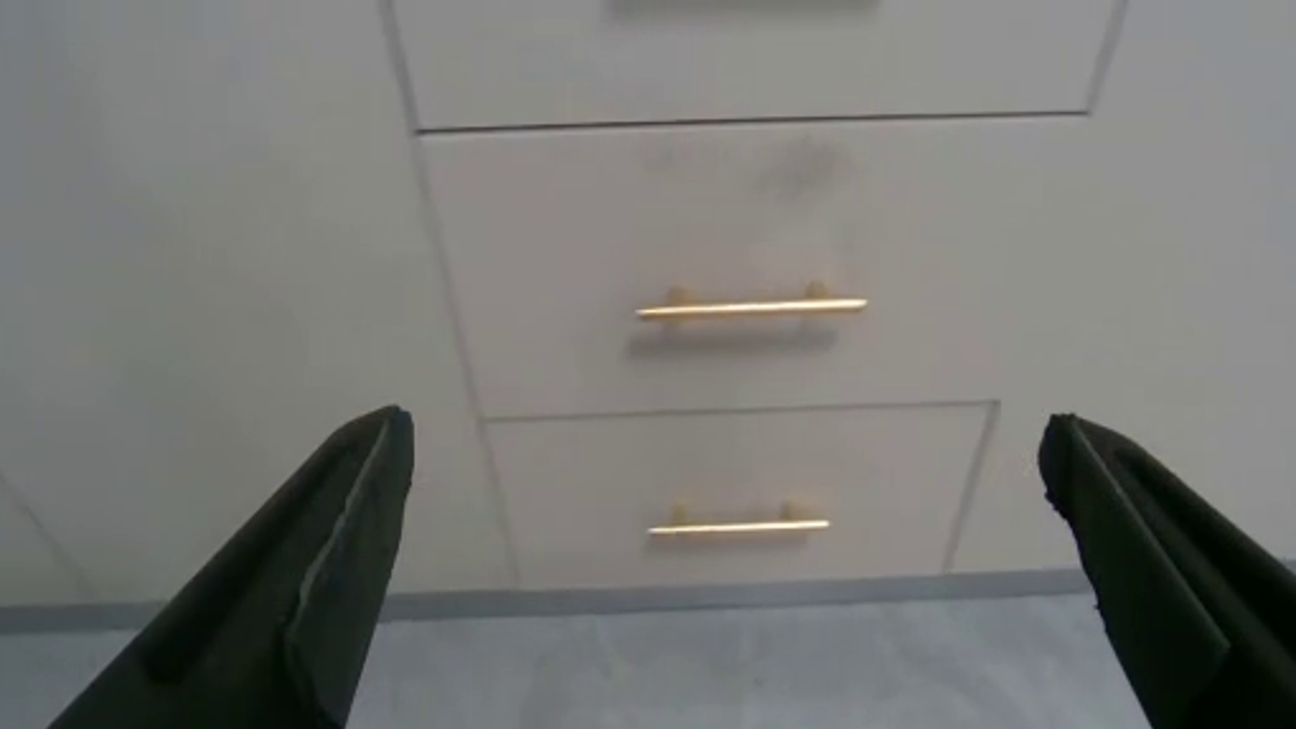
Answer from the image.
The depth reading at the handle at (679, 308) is 59.9 centimetres.
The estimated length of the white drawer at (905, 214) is 43.4 centimetres.
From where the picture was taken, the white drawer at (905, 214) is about 56.6 centimetres away.
